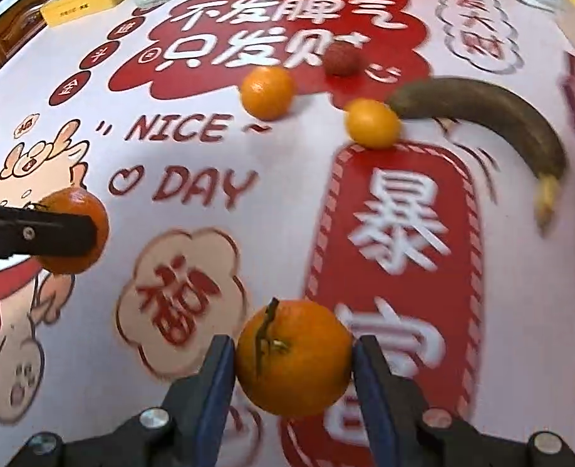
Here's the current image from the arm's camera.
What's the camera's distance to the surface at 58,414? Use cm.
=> 17.7 centimetres, roughly.
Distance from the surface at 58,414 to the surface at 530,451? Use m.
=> approx 0.228 metres
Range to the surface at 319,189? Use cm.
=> It's about 23.5 centimetres away.
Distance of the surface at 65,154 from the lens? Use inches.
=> It's roughly 11.9 inches from the lens.
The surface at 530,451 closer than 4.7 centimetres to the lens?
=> no
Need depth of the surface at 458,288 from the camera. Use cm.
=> Its depth is about 18.6 centimetres.
